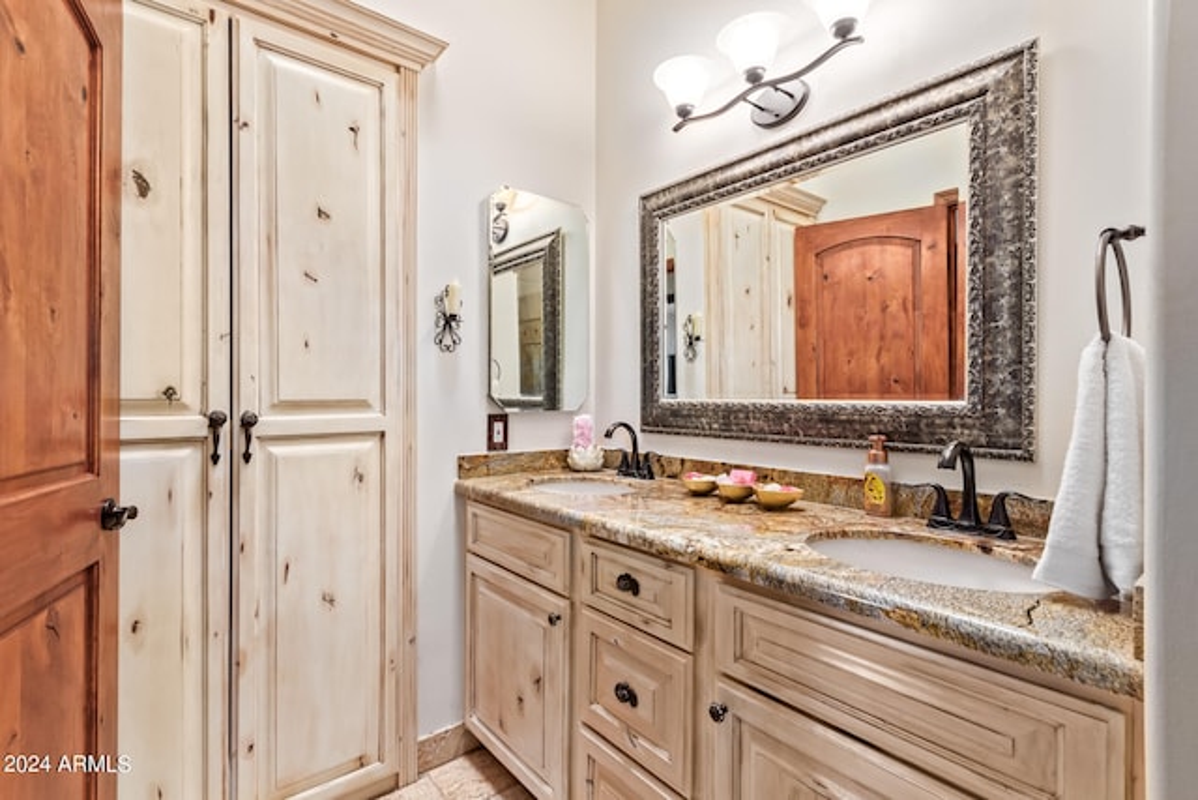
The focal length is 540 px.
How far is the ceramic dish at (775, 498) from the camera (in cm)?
131.0
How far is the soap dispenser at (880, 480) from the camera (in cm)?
124.9
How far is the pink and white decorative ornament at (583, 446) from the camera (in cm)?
197.6
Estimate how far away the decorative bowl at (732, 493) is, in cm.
140.7
